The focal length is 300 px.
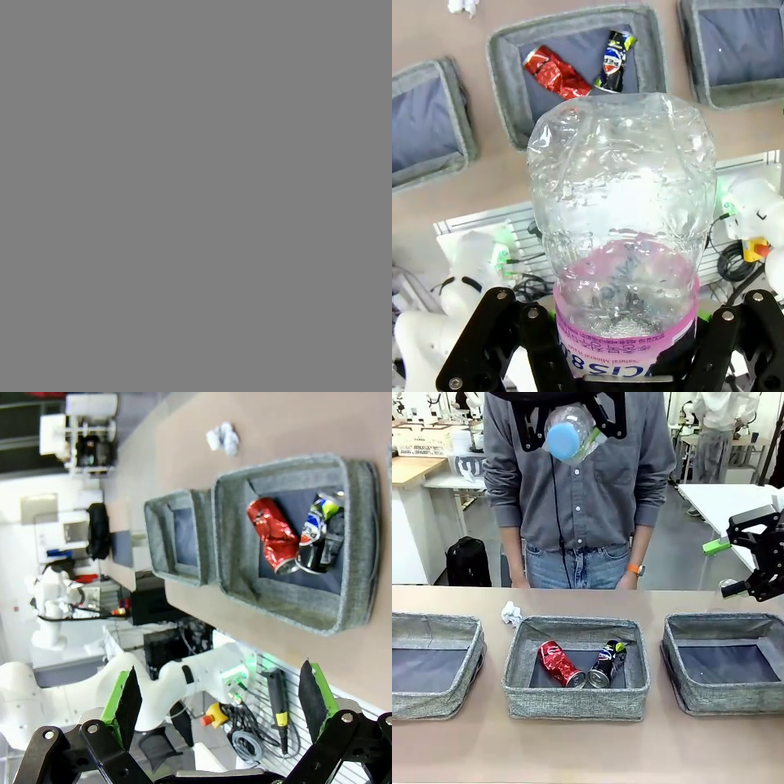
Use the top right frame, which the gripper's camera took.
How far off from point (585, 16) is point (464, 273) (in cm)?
62.1

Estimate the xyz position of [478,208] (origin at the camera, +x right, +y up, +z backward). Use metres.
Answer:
(-0.246, -0.026, -0.635)

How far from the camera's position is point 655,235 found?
0.282ft

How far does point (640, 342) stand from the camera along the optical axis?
0.08m

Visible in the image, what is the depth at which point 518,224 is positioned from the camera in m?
0.81

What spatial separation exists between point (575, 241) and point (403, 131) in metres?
0.62

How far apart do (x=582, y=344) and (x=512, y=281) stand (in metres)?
0.83

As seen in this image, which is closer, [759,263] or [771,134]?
[771,134]

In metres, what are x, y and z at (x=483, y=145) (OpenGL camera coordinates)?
(-0.214, 0.101, -0.574)

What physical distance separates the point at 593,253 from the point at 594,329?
2.4 cm

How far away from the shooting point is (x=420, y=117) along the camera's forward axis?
53.3 centimetres

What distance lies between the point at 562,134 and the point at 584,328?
61 mm

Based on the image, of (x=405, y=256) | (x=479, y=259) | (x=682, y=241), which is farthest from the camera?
(x=405, y=256)

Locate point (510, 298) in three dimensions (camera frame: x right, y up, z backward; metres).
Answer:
(-0.032, -0.042, -0.115)

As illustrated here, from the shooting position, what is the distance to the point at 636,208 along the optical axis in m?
0.08

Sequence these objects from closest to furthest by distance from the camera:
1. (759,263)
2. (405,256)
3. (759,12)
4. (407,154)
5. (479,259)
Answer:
(759,12) → (407,154) → (479,259) → (759,263) → (405,256)

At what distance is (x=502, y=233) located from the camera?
2.684 ft

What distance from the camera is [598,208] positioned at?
0.277ft

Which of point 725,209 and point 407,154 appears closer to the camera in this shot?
point 407,154

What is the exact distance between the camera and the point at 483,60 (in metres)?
0.50

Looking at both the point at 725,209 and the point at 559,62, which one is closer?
the point at 559,62

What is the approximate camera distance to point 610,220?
0.278 feet

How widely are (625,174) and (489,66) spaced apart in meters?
0.44
